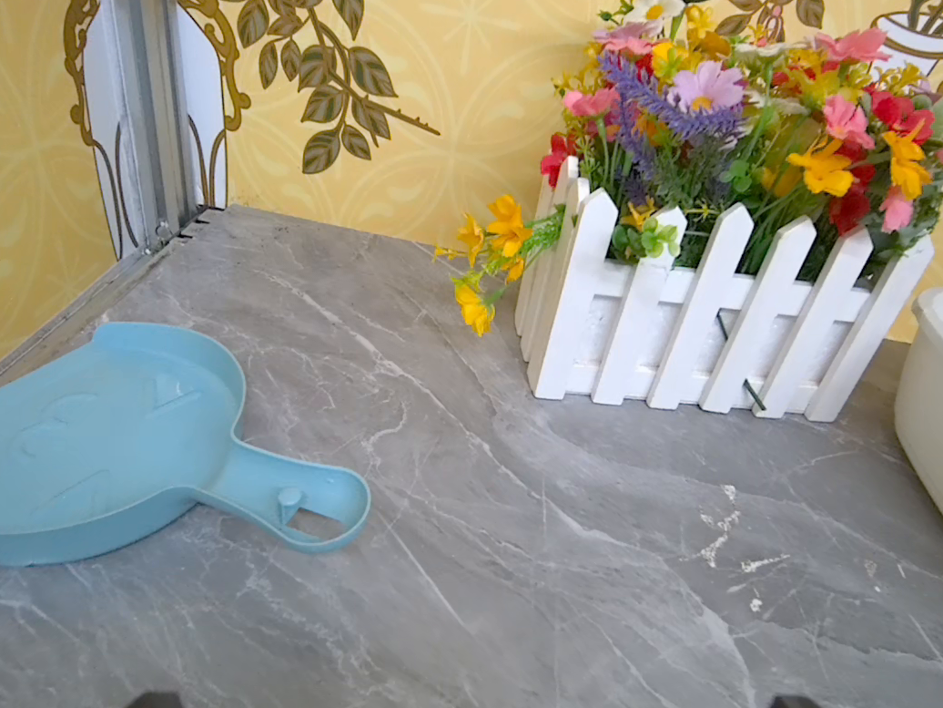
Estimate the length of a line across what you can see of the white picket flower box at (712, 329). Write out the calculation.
True size ≈ 11.9 cm
Edges: (696, 402), (740, 205)
Apparent size = sqrt((740 - 696)^2 + (402 - 205)^2) = 202 px
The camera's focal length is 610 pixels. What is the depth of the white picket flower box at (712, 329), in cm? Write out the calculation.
Distance from the camera = focal length * true size / apparent size = 610 * 11.9 / 202 = 35.9 cm
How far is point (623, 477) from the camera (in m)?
0.323
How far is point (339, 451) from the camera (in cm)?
30.5
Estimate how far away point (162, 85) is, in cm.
46.6
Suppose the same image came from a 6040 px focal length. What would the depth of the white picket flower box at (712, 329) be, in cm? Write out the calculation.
Distance from the camera = focal length * true size / apparent size = 6040 * 11.9 / 202 = 355.8 cm
